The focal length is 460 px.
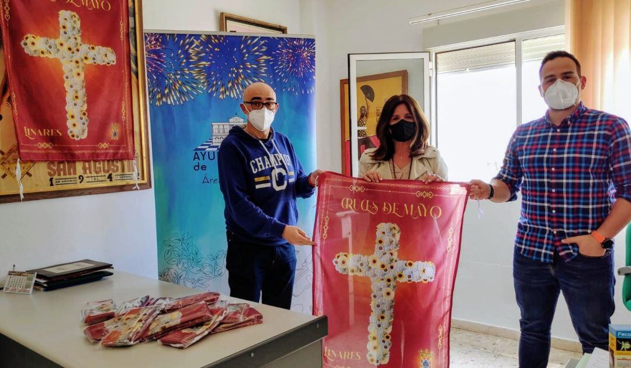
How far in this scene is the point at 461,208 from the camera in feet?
6.83

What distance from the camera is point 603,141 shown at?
193 cm

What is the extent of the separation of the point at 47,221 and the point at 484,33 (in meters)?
3.03

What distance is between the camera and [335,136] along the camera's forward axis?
4406mm

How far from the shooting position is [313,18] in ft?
13.9

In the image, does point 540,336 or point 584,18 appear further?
point 584,18

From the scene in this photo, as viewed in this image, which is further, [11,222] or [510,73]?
[510,73]

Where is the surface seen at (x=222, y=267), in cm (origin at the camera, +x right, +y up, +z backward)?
(-55, -50, -275)

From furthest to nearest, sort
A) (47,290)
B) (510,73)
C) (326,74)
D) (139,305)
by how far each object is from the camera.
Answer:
(326,74), (510,73), (47,290), (139,305)

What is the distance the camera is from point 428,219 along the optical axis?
213cm

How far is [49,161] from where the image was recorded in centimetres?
204

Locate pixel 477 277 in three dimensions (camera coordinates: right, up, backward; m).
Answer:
(1.24, -0.71, -3.54)

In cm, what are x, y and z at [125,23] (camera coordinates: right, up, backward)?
(-94, 80, -230)

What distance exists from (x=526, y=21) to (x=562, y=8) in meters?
0.23

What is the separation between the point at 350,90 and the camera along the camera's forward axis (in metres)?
3.71

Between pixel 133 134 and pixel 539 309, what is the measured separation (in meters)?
2.11

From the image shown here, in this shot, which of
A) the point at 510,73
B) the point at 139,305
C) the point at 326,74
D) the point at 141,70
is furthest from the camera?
the point at 326,74

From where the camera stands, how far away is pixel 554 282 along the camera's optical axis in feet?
6.72

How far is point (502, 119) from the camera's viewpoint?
347 centimetres

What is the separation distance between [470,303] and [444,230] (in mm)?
1775

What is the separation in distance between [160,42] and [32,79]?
768mm

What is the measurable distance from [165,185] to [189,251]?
0.40 m

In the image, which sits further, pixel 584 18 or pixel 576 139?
pixel 584 18
